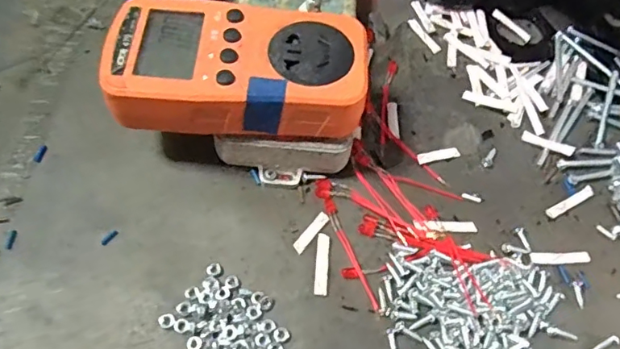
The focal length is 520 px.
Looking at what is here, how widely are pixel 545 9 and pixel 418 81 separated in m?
0.129

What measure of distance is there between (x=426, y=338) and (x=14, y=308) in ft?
0.666

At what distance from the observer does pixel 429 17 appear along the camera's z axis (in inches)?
14.87

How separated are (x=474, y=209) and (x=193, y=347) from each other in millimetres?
168

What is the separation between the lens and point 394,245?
0.279 meters

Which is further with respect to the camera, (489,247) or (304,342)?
(489,247)

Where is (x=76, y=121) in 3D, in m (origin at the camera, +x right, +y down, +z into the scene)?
(-0.143, -0.033, 0.316)

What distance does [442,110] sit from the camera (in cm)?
33.4

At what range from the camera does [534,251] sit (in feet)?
0.936

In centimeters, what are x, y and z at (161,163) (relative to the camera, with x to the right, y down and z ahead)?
(-8.6, -0.7, 30.2)

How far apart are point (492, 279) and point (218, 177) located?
0.157 m

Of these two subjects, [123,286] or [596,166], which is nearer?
[123,286]

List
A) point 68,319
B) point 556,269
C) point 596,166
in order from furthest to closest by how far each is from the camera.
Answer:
point 596,166
point 556,269
point 68,319

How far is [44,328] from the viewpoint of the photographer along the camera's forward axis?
0.821 ft

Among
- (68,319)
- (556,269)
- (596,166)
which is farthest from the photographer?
(596,166)

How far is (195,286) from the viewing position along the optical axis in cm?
26.2

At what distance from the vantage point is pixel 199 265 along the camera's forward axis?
10.67 inches

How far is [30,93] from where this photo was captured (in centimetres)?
32.3

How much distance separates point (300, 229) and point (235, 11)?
0.120 metres

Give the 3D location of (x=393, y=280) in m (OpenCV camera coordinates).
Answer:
(0.042, 0.054, 0.269)

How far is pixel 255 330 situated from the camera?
0.830ft

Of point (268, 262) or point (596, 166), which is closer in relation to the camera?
point (268, 262)

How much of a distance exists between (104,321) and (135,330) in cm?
1.6
